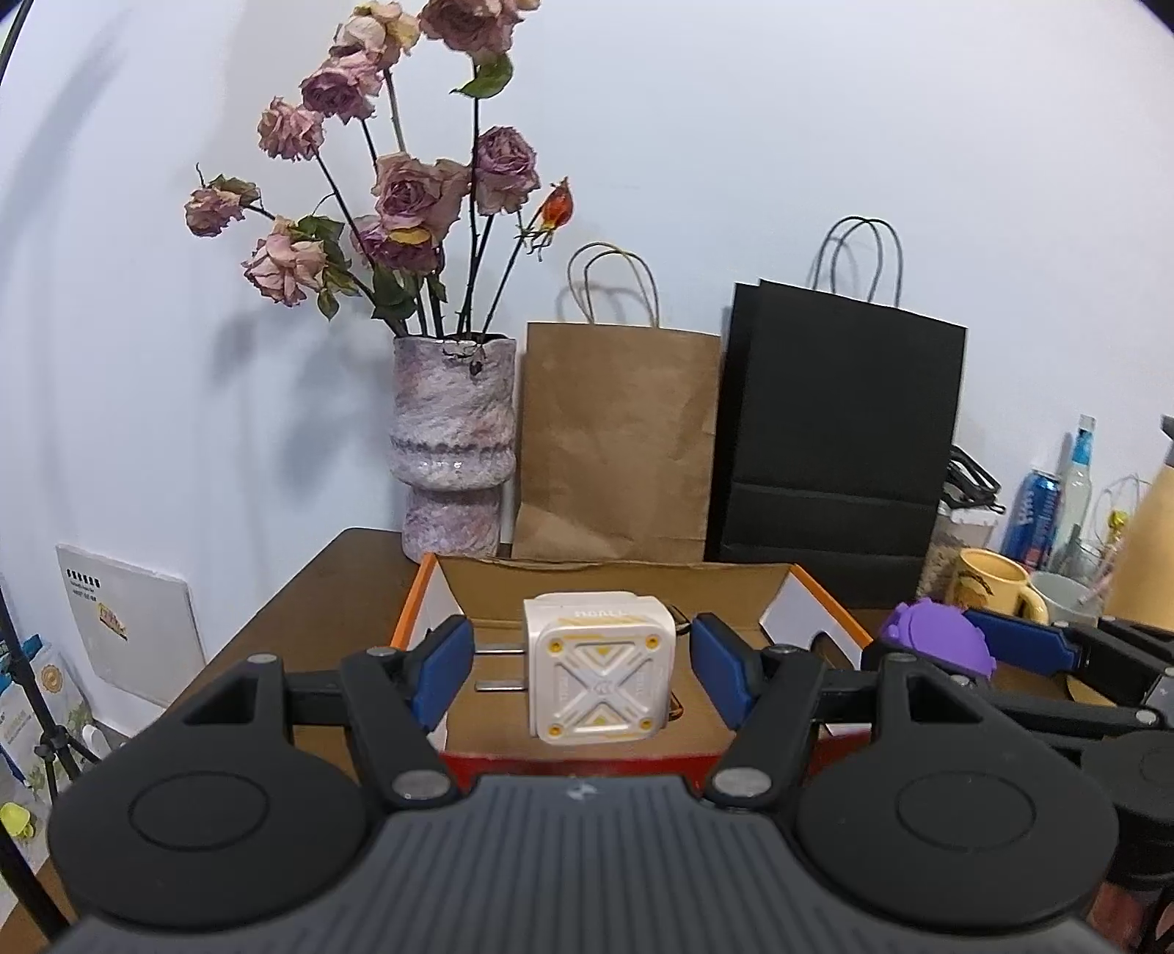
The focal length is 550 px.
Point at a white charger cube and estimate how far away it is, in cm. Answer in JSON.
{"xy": [599, 679], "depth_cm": 13.9}
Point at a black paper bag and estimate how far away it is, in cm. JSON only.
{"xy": [841, 454], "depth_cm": 51.4}
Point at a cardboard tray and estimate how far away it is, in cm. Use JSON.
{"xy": [808, 613], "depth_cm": 43.9}
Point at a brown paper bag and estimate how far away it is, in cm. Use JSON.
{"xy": [617, 447], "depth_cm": 56.6}
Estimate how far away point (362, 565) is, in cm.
55.8
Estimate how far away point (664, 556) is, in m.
0.579
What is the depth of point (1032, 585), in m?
0.481
